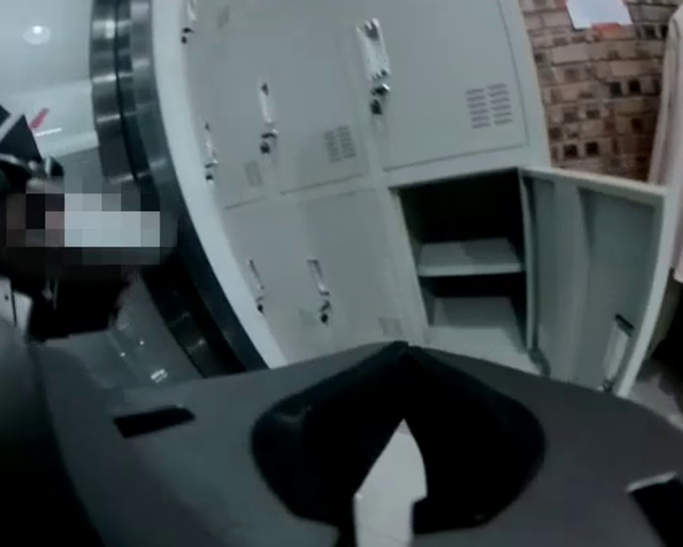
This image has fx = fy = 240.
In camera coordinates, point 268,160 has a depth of 22 inches.
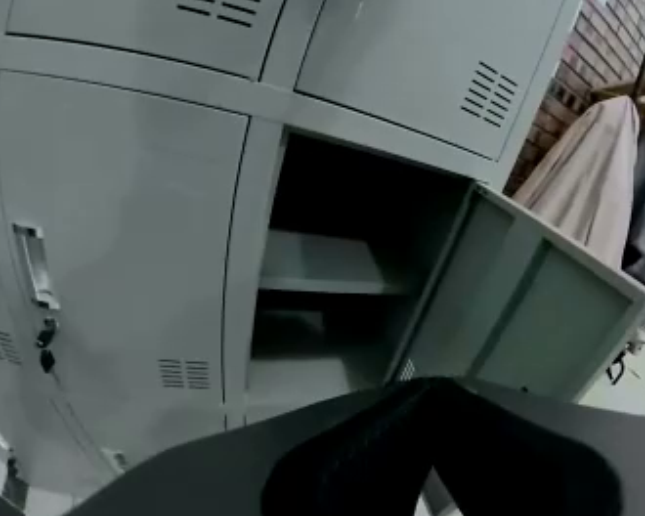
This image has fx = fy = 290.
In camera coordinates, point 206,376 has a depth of 17 inches.
